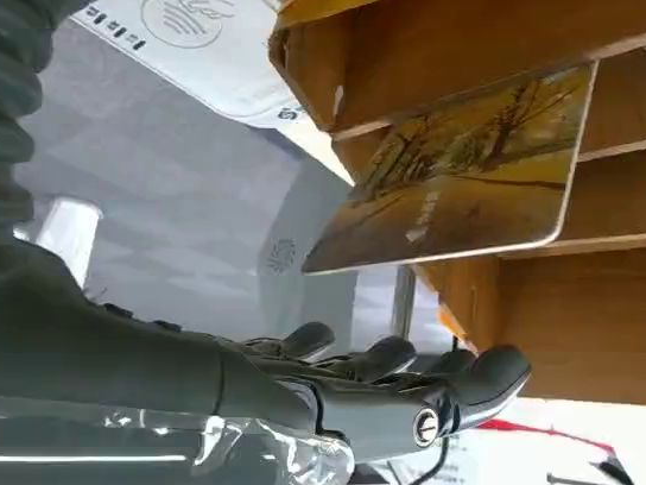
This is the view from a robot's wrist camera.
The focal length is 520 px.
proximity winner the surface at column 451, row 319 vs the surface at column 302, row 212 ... The surface at column 451, row 319.
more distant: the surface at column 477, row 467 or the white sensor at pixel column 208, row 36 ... The surface at column 477, row 467.
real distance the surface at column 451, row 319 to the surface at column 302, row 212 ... 1.170 m.
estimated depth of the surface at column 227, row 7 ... 0.191 m.
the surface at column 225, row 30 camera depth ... 0.202 m.
